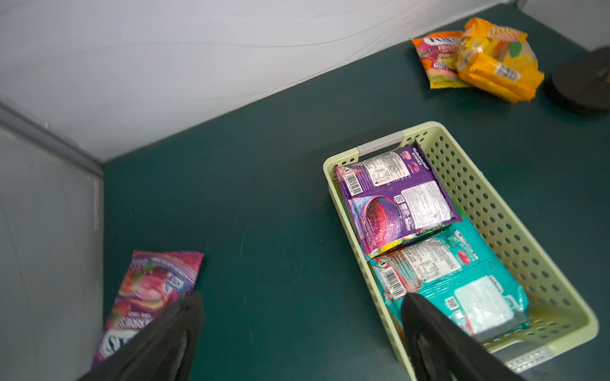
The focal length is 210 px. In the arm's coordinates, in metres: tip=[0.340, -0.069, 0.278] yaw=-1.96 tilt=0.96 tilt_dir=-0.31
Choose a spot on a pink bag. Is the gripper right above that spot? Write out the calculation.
Pink bag: at (154, 280)
Where the gripper would land: (320, 304)
Error right in the picture ~ -0.266 m
Error up in the picture ~ 0.031 m
Picture right, in the arm's axes = (cos(yaw), sin(yaw)) = (cos(-1.96), sin(-1.96)) = (-0.379, -0.925)
Picture up, in the arm's axes = (-sin(yaw), cos(yaw)) = (0.925, -0.379)
Move = error right * picture right + error up * picture up = -0.266 * (-0.379, -0.925) + 0.031 * (0.925, -0.379) = (0.129, 0.234) m
Target = tip + move = (0.340, -0.069) + (0.129, 0.234) = (0.469, 0.165) m
Length of the move = sqrt(0.129**2 + 0.234**2) = 0.267 m
Lined up (within 0.02 m)? 0.267 >= 0.02, so no
